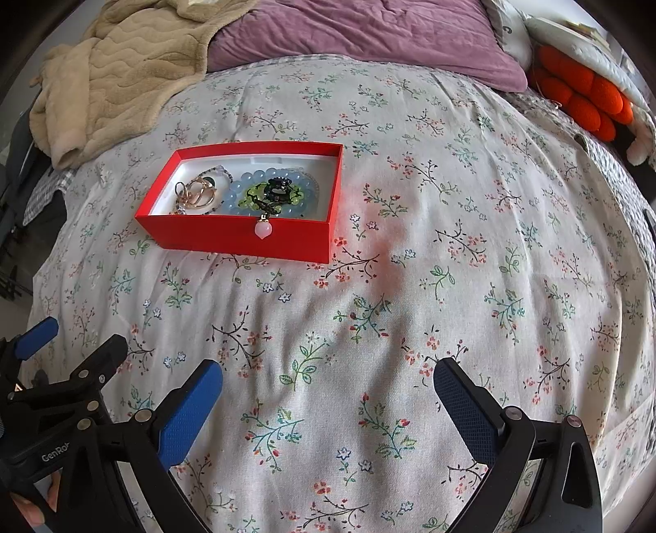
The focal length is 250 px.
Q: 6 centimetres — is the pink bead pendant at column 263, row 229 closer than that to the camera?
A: nope
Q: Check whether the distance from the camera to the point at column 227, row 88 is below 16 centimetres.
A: nope
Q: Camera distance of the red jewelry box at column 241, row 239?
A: 19.3 centimetres
